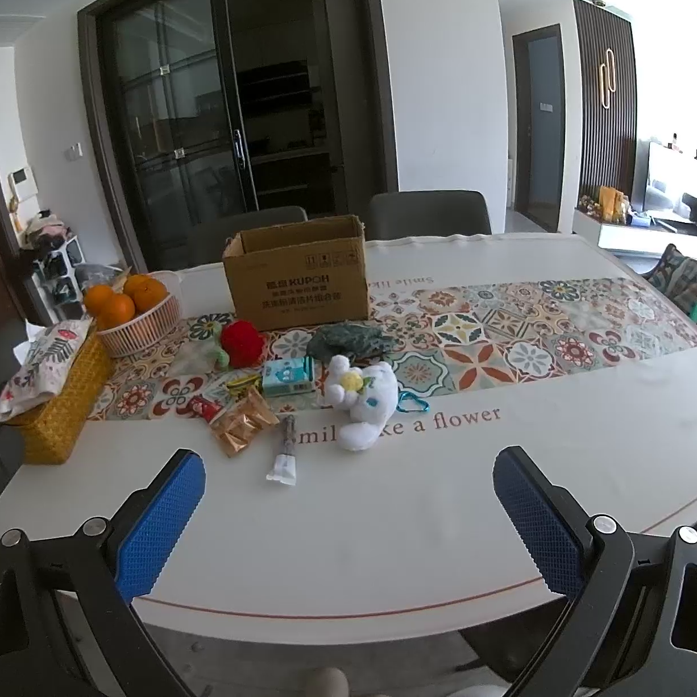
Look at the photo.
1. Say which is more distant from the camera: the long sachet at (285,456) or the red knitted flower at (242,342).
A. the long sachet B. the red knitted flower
B. the red knitted flower
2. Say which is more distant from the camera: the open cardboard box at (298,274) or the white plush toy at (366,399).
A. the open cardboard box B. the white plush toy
A. the open cardboard box
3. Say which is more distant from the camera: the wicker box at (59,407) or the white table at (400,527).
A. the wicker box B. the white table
A. the wicker box
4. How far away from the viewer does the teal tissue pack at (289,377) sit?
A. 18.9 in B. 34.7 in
A. 18.9 in
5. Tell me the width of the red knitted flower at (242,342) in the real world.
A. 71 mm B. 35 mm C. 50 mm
A. 71 mm
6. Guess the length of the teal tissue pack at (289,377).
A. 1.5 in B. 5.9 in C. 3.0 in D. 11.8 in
C. 3.0 in
